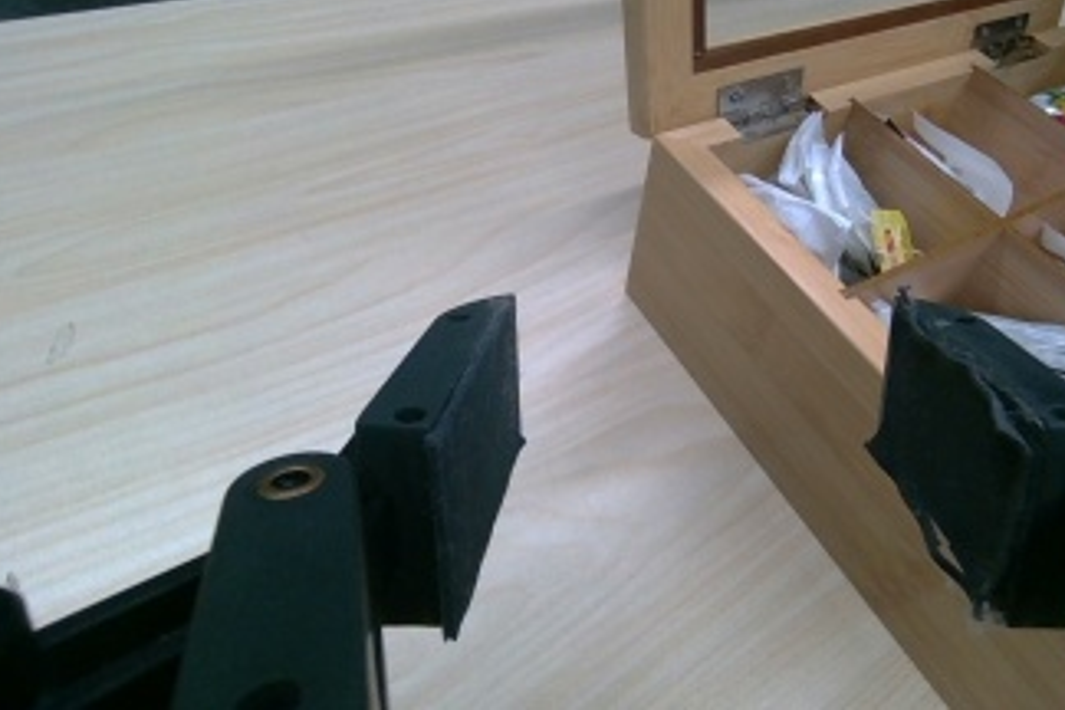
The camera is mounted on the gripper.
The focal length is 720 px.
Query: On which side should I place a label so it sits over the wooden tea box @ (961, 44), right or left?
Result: right
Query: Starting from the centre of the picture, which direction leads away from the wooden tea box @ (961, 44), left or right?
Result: left
